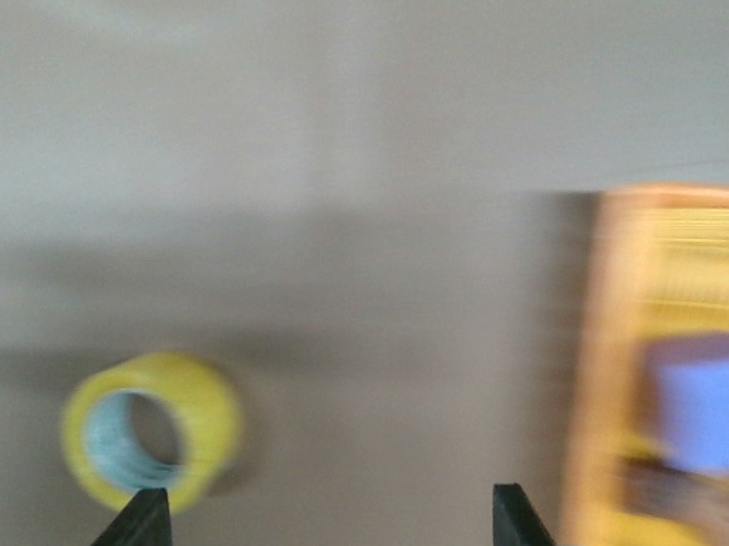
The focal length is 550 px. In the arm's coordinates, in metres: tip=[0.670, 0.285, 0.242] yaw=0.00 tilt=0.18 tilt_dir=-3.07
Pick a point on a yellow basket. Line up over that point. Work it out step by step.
Yellow basket: pixel (694, 259)
Going straight down, the gripper lands at: (407, 338)
Gap right in the picture ≈ 0.178 m
Gap up in the picture ≈ 0.055 m
Picture right, in the arm's axes = (cos(yaw), sin(yaw)) = (cos(0.00), sin(0.00)) = (1.000, 0.000)
Picture up, in the arm's axes = (-sin(yaw), cos(yaw)) = (0.000, 1.000)
Move = gap right · picture right + gap up · picture up = 0.178 · (1.000, 0.000) + 0.055 · (0.000, 1.000) = (0.178, 0.055) m
Target = tip + move = (0.670, 0.285) + (0.178, 0.055) = (0.848, 0.340) m
Distance to move = √(0.178² + 0.055²) = 0.186 m
Already lined up (within 0.02 m)? 0.186 ≥ 0.02, so no
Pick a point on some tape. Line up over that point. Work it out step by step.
Tape: pixel (108, 461)
Going straight down, the gripper lands at: (407, 338)
Gap right in the picture ≈ -0.204 m
Gap up in the picture ≈ -0.081 m
Picture right, in the arm's axes = (cos(yaw), sin(yaw)) = (cos(0.00), sin(0.00)) = (1.000, 0.000)
Picture up, in the arm's axes = (-sin(yaw), cos(yaw)) = (0.000, 1.000)
Move = gap right · picture right + gap up · picture up = -0.204 · (1.000, 0.000) + (-0.081) · (0.000, 1.000) = (-0.204, -0.081) m
Target = tip + move = (0.670, 0.285) + (-0.204, -0.081) = (0.466, 0.204) m
Distance to move = √((-0.204)² + (-0.081)²) = 0.219 m
Already lined up (within 0.02 m)? 0.219 ≥ 0.02, so no
